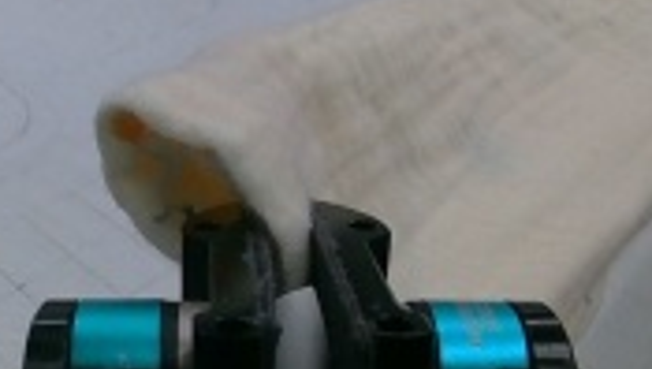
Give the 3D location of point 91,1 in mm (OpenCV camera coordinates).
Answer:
(-108, -84, 364)

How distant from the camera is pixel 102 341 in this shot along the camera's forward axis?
0.276 ft

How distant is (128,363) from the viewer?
8.3cm

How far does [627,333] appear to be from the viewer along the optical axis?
0.256 meters

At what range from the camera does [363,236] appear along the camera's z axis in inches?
3.98

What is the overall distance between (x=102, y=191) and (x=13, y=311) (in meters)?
0.059

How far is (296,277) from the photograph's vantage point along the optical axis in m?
0.106

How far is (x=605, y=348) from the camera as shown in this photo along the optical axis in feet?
0.816

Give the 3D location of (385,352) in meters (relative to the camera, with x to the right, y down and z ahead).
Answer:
(0.005, 0.016, 0.079)

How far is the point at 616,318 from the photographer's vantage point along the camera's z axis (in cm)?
26.1

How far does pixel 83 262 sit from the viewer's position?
23.2cm

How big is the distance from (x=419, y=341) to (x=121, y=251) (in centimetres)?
17.4

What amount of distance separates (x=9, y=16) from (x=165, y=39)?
0.229ft

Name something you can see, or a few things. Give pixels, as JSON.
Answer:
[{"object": "cloth", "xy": [527, 68]}]
